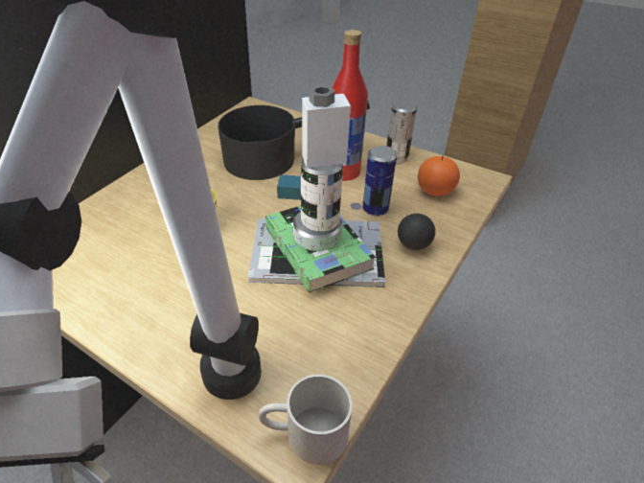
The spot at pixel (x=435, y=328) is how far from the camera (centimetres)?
Depth: 169.0cm.
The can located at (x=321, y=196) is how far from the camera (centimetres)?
Depth: 77.0cm.
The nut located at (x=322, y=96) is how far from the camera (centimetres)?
Depth: 67.7cm.
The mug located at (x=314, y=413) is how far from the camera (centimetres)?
Depth: 65.9cm.
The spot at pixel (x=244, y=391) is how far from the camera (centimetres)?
Depth: 66.7cm.
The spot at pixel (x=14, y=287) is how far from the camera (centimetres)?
Depth: 33.6cm.
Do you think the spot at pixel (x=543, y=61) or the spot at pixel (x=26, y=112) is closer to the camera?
It's the spot at pixel (x=26, y=112).
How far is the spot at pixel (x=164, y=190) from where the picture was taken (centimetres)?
It's roughly 41.3cm from the lens.
